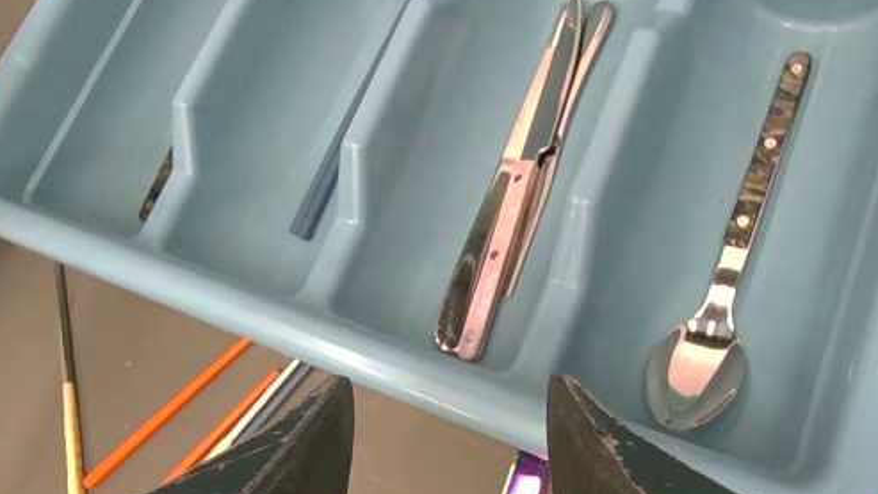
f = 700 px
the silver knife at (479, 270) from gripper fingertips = 23 cm
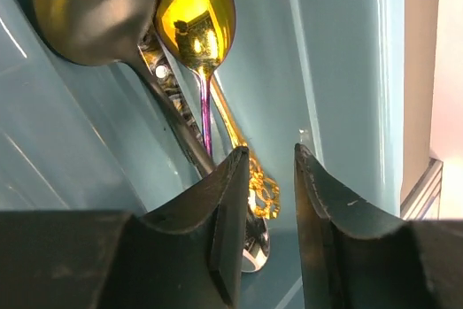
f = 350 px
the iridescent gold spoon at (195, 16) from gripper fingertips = 7 cm
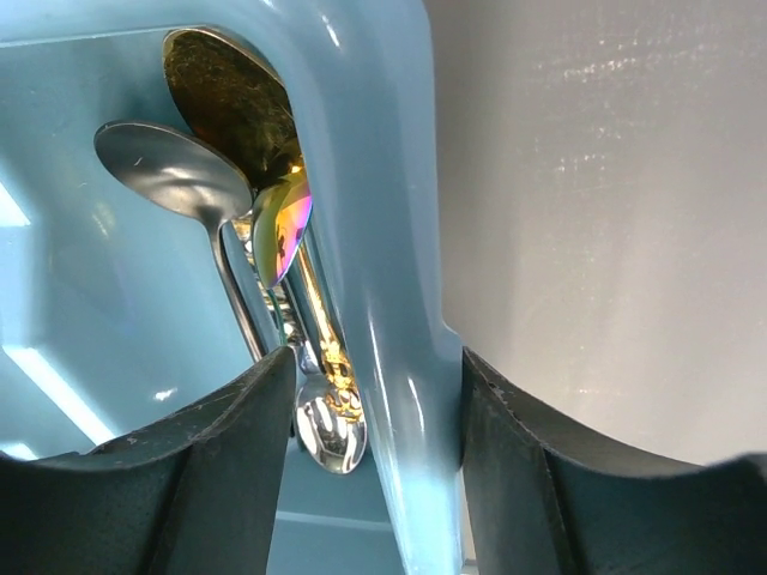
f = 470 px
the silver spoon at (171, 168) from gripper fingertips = 9 cm
